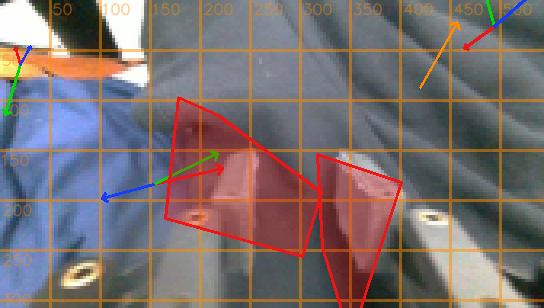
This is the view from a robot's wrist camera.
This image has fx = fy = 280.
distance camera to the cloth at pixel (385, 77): 0.148 meters
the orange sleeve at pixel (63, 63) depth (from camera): 0.300 meters
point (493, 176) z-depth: 0.120 meters
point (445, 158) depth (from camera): 0.121 meters
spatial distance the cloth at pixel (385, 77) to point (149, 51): 0.147 meters
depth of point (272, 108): 0.123 meters
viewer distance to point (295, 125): 0.124 meters
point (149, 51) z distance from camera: 0.182 meters
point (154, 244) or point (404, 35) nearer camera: Point (404, 35)
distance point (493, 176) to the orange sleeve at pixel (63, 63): 0.384 meters
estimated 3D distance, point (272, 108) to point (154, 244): 0.140 meters
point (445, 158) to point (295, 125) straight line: 0.067 meters
